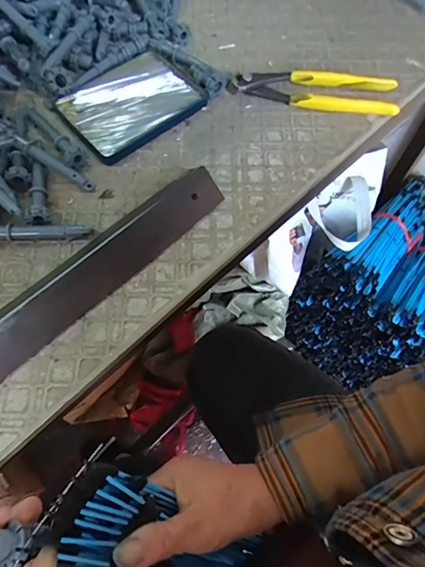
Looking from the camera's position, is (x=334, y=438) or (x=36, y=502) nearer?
(x=36, y=502)

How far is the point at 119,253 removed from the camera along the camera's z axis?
0.319 metres

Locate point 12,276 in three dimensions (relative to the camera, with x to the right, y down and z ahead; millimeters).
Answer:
(-163, -6, 329)

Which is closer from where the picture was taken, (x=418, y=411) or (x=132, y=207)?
(x=418, y=411)

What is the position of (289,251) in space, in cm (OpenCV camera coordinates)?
(15.8, -6.6, 82.9)

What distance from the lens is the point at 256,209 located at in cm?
36.1

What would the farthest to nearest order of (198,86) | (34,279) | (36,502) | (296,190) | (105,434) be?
(105,434) > (198,86) > (296,190) > (34,279) > (36,502)

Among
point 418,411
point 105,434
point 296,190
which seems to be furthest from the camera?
point 105,434

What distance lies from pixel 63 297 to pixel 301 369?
0.336 metres

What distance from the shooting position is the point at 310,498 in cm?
28.8

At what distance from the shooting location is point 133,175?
0.375 metres

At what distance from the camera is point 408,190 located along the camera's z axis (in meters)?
0.833

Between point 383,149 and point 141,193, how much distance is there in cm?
52.4

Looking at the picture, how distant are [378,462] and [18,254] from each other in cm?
32.3

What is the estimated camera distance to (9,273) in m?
0.330

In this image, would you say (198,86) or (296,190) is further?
(198,86)

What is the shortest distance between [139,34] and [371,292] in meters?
0.552

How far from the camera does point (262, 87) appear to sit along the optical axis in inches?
16.37

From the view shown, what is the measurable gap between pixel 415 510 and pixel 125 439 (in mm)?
898

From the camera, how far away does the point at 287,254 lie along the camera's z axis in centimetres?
82.9

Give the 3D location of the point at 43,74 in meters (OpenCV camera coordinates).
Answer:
(-0.162, -0.199, 0.384)

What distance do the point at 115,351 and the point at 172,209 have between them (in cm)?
12.6

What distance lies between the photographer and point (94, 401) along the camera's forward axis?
3.186 ft
